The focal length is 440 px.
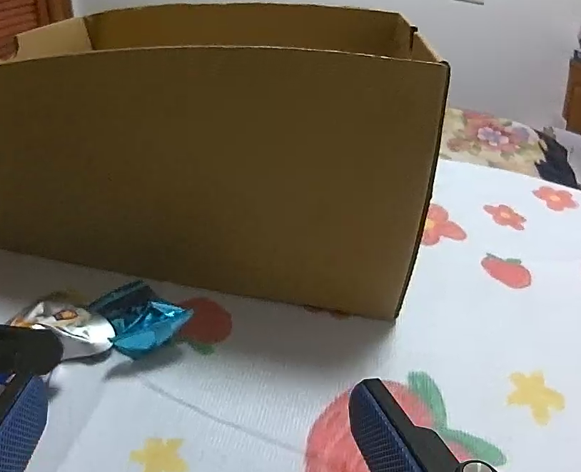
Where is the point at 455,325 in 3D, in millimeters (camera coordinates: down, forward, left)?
(43, 208, -85)

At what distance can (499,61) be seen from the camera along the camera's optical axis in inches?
72.21

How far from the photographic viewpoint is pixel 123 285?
0.719 ft

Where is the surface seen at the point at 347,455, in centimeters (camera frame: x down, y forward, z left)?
(8.0, 14.8, -2.4)

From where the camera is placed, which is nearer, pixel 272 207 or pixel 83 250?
pixel 272 207

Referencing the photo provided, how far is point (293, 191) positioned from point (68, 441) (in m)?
0.134

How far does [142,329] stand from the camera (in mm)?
170

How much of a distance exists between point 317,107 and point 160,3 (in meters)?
2.144

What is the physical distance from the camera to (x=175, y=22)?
35.8 centimetres

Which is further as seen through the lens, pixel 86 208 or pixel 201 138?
pixel 86 208

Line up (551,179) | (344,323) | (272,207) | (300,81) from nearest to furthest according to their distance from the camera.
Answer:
1. (300,81)
2. (272,207)
3. (344,323)
4. (551,179)

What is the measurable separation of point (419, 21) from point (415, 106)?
1.987 meters

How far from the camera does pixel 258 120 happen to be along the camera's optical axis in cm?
16.1

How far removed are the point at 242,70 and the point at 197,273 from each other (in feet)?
0.347

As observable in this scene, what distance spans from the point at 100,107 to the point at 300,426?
0.153 meters

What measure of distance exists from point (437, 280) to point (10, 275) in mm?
246

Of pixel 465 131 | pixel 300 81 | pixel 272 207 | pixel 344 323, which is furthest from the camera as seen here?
pixel 465 131

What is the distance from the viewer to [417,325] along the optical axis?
20.7cm

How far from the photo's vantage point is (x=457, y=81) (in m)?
1.932

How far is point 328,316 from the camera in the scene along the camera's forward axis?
21.0cm

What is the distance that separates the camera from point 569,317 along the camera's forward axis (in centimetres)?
21.4

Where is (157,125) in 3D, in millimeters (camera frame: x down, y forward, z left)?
(-46, 169, 53)

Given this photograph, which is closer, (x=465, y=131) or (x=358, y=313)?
(x=358, y=313)
